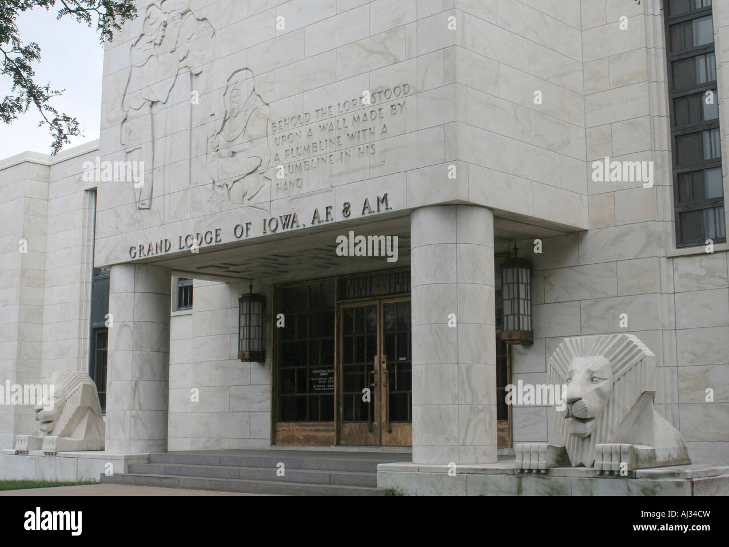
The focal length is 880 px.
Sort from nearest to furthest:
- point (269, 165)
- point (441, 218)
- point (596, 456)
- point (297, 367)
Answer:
point (596, 456) < point (441, 218) < point (269, 165) < point (297, 367)

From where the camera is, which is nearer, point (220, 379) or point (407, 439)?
point (407, 439)

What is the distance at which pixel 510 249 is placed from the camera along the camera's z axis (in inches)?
546

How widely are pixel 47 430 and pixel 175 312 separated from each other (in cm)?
470

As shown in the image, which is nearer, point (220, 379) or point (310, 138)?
point (310, 138)

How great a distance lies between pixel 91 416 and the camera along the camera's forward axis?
1666 centimetres

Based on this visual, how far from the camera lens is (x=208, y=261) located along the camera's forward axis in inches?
627

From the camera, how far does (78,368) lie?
23.1 m

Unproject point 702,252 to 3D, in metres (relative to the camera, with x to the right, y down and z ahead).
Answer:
(4.71, -0.29, 12.19)

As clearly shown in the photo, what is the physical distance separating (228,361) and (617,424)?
10.6 metres

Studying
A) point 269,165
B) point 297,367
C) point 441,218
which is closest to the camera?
point 441,218

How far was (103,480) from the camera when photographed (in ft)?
49.6

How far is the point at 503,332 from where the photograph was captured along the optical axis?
43.9 feet

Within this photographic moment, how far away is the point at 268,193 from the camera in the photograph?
1362 cm

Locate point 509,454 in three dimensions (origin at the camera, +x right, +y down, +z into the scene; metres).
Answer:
(2.20, 2.75, 13.32)

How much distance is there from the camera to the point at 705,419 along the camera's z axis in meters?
11.9

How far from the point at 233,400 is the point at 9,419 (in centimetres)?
901

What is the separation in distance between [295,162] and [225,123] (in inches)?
74.3

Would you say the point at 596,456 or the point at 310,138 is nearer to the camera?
the point at 596,456

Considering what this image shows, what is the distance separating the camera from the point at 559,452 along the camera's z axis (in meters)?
9.60

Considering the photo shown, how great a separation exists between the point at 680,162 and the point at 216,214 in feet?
23.7

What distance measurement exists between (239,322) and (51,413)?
392 centimetres

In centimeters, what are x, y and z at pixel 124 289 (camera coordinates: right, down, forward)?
(-441, 30, 1615)
